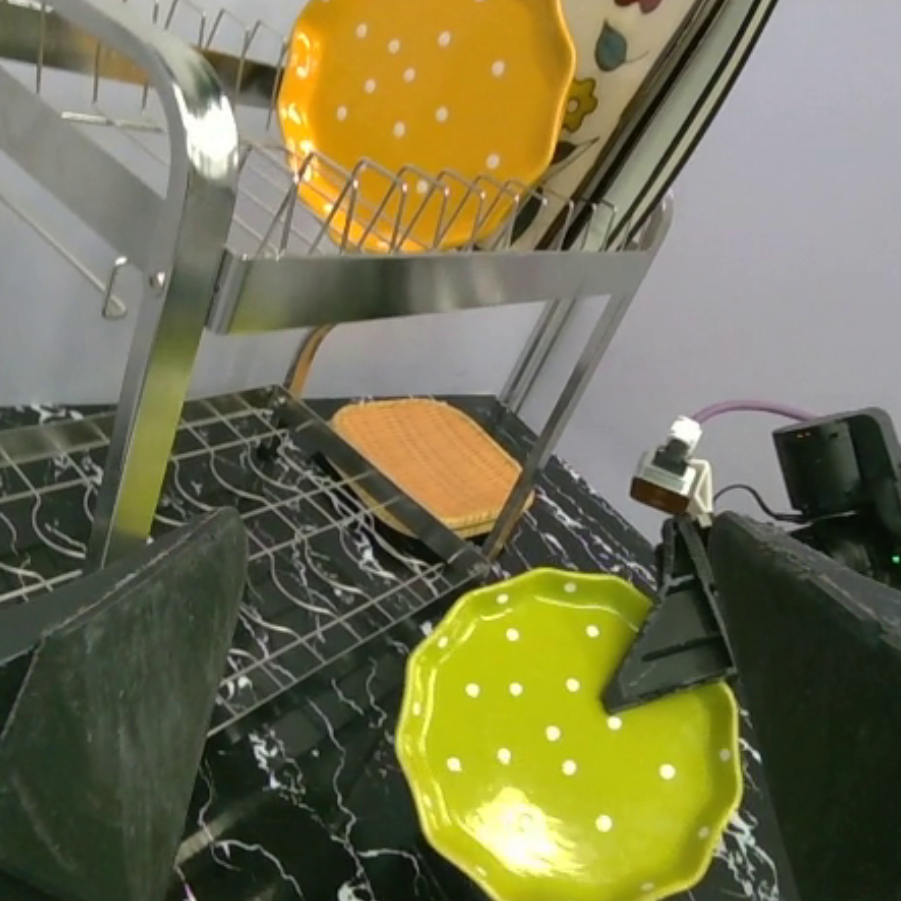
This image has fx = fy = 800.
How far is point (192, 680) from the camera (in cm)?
11.8
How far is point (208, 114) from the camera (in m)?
0.229
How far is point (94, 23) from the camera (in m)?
0.236
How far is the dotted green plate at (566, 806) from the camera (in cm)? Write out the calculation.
Actual size ≈ 19.1 cm
Edge pixels: (397, 741), (737, 741)
Apparent size = 737 - 397 = 340 px
Distance from the camera = focal length * actual size / apparent size = 800 * 19.1 / 340 = 44.9 cm
